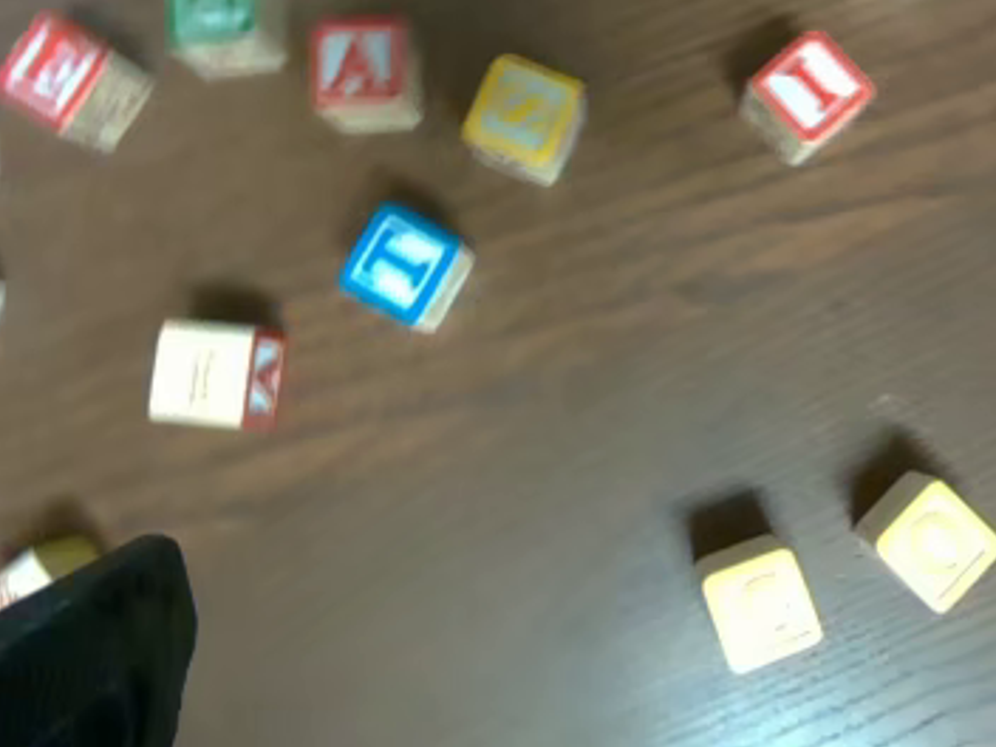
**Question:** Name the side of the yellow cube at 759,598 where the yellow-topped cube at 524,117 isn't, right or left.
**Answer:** Right

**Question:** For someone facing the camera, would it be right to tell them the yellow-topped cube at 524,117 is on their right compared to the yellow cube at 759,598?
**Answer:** Yes

